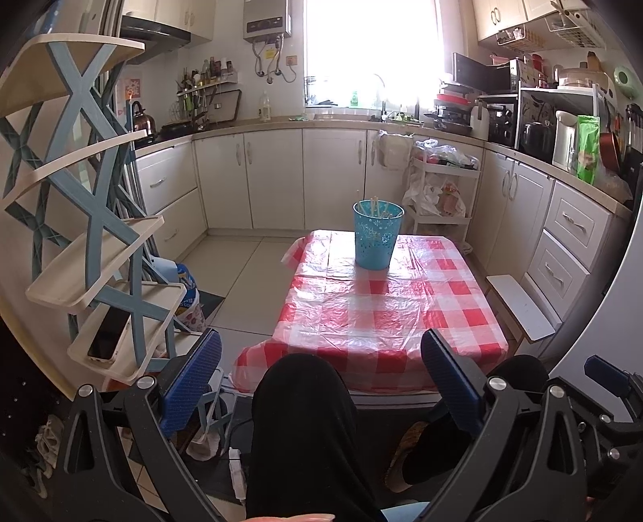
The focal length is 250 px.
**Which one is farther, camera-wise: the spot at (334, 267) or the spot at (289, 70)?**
the spot at (289, 70)

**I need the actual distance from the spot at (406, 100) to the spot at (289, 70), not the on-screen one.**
96 cm

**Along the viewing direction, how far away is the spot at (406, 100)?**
159 cm

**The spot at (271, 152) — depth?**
139 cm

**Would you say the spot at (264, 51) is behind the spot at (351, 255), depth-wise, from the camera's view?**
yes

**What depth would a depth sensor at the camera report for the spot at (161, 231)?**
121 cm

